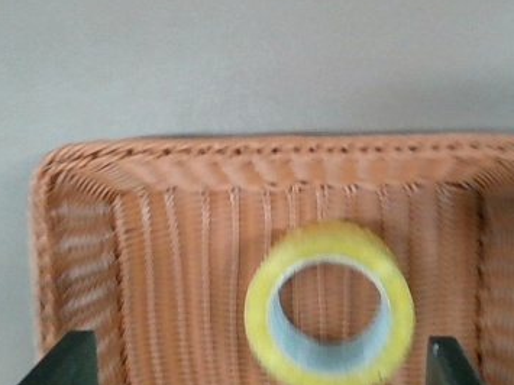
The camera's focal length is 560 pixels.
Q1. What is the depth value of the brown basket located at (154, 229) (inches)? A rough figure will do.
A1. 17 inches

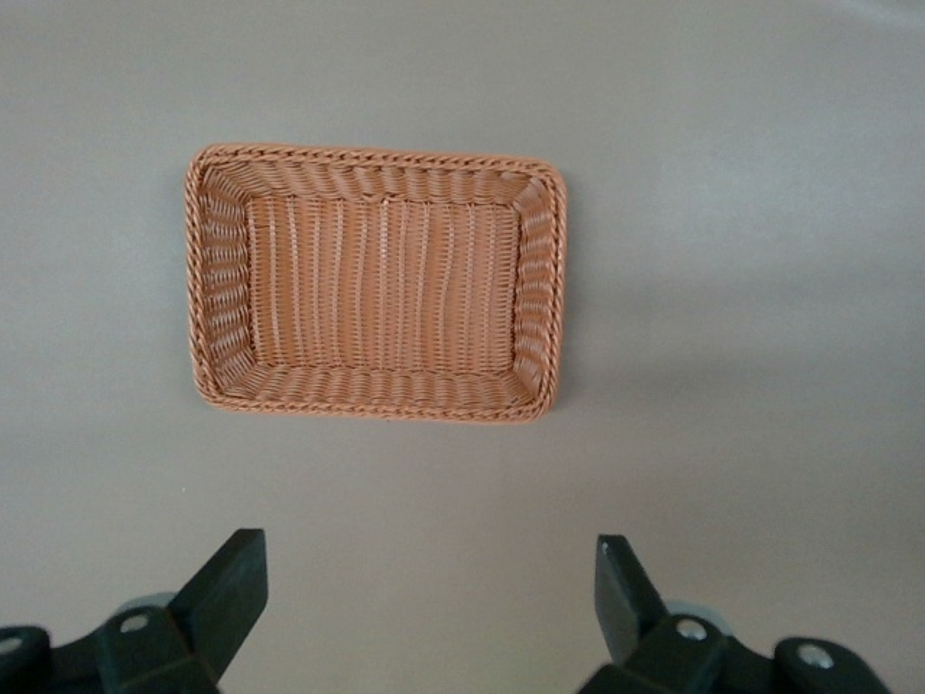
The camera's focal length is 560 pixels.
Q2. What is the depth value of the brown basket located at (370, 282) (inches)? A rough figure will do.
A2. 23 inches

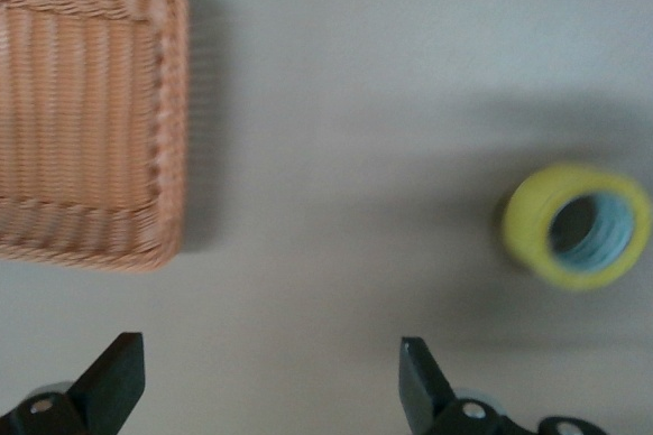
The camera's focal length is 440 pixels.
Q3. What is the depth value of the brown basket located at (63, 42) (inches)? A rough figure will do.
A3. 15 inches

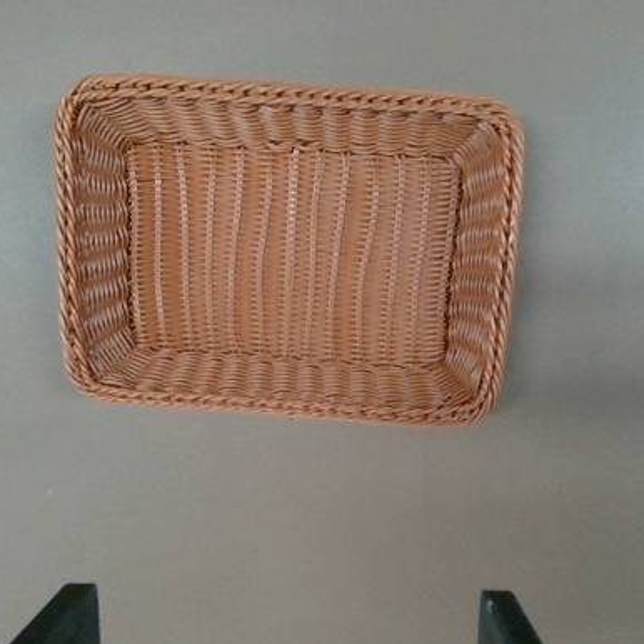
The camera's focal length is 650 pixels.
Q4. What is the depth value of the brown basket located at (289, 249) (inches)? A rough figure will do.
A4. 21 inches

